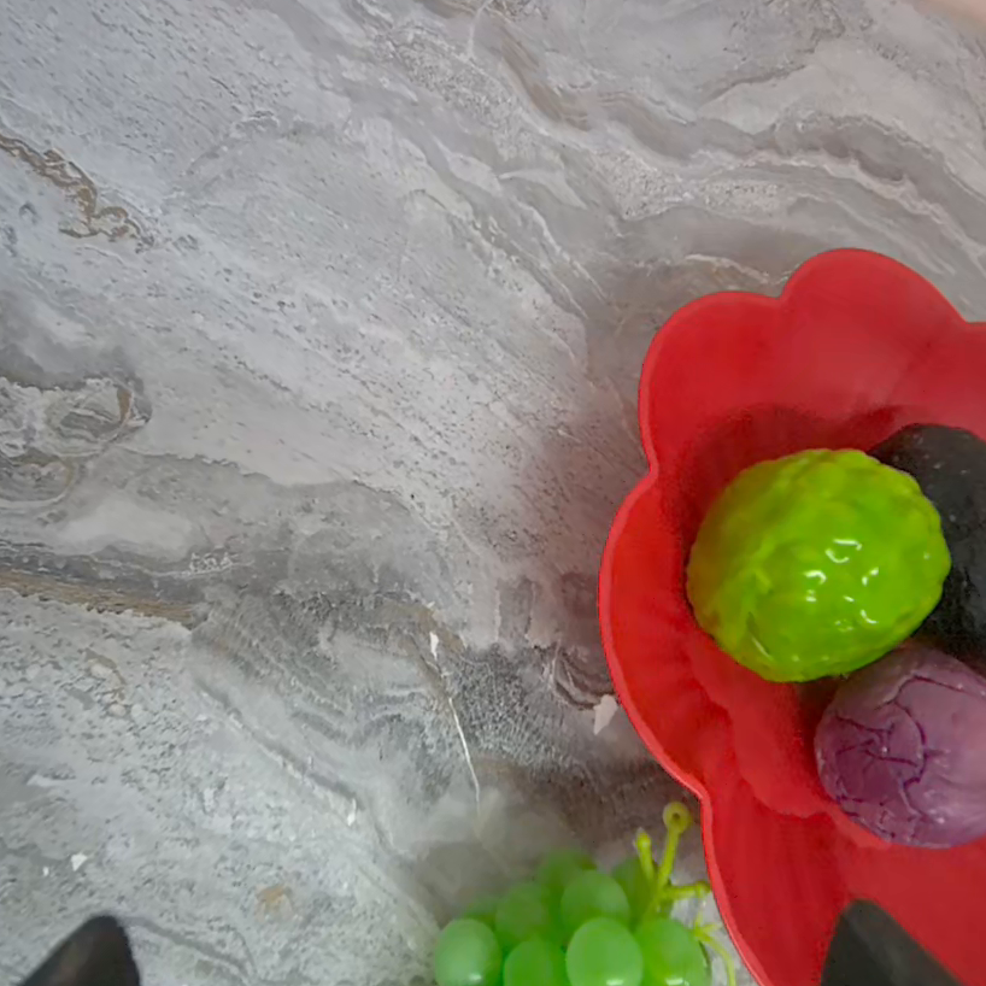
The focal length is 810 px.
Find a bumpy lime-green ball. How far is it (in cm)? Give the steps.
Position in the image: (820, 562)
Opposite edges: (726, 652), (904, 473)
Size in the image = sqrt((904 - 726)^2 + (652 - 473)^2) = 252 px
Actual size ≈ 7.5 cm
Depth = focal length * actual size / size in the image = 810 * 7.5 / 252 = 24.1 cm
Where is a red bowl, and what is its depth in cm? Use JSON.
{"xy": [844, 361], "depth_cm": 31.3}
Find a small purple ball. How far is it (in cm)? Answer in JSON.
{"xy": [916, 737], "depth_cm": 24.8}
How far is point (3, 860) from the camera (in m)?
0.207
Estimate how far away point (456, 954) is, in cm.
20.8
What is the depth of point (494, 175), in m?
0.323
